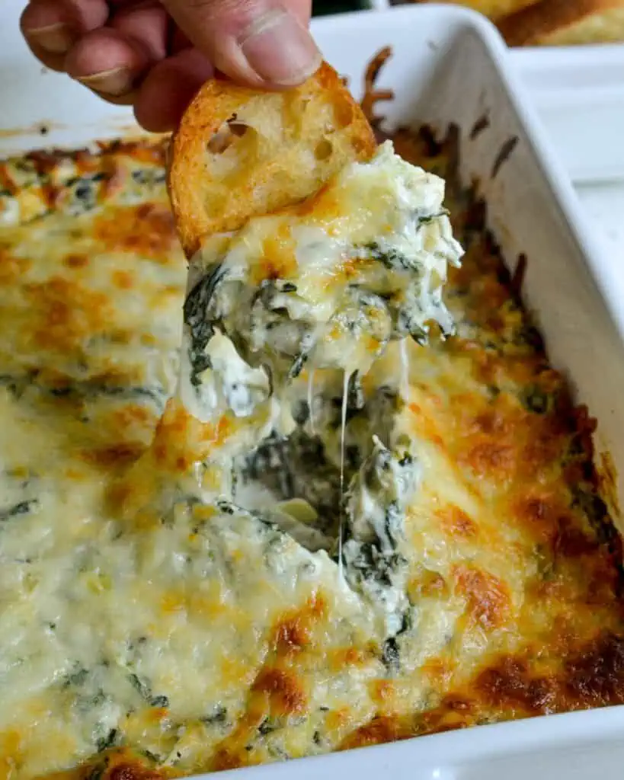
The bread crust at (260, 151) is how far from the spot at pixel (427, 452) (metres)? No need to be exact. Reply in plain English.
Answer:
That's roughly 0.07 metres.
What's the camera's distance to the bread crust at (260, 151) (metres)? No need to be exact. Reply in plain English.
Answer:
0.28 metres from the camera.
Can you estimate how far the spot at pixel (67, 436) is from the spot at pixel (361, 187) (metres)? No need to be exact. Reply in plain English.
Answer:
It comes to 0.09 metres.
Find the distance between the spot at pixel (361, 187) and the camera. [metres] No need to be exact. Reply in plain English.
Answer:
0.27 metres or so.
